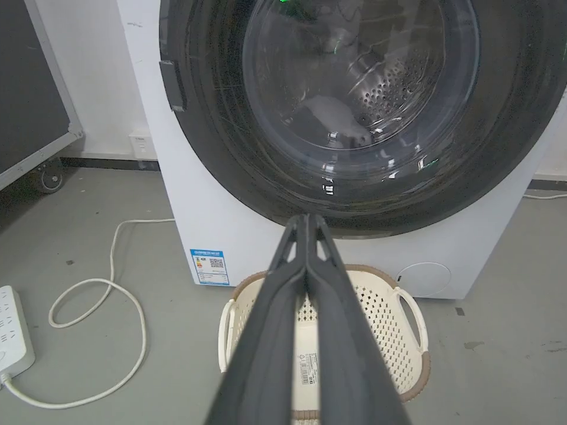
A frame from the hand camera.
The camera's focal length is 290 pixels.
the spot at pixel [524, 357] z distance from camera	52.8 cm
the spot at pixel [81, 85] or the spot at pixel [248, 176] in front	the spot at pixel [248, 176]
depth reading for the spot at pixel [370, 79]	40.7 cm
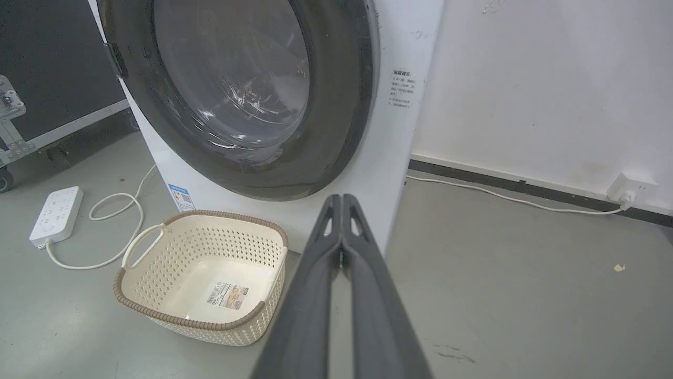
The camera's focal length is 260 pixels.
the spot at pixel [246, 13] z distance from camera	39.1 cm
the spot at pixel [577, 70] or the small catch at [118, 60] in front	the small catch at [118, 60]
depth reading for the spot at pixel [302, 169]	41.5 cm
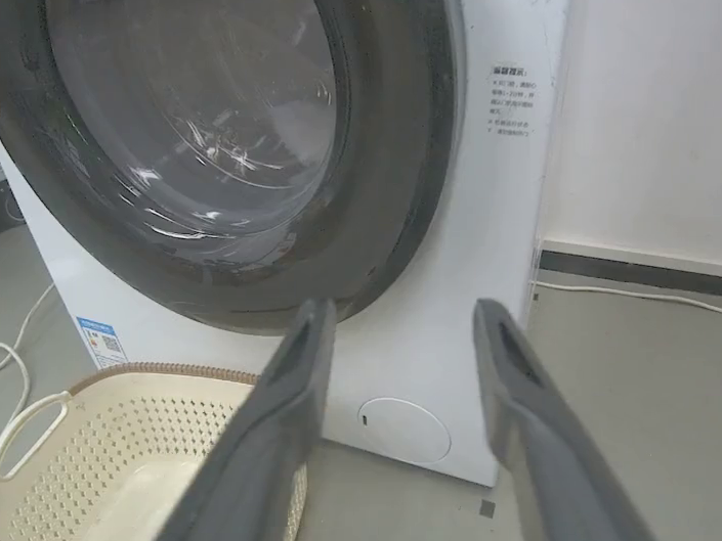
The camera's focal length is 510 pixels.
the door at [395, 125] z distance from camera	32.6 cm
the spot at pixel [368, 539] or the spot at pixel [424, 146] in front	the spot at pixel [424, 146]
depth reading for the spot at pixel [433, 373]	50.6 cm
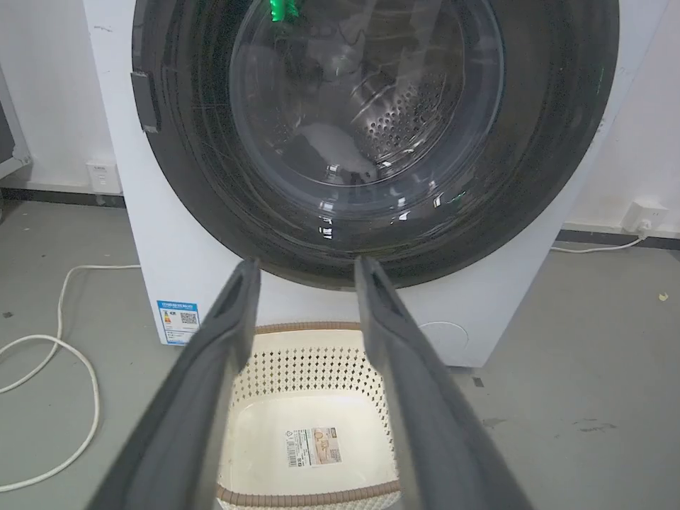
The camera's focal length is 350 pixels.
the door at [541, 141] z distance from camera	37.4 cm
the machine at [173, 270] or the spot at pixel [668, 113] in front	the machine at [173, 270]
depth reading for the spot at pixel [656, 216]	109.2 cm
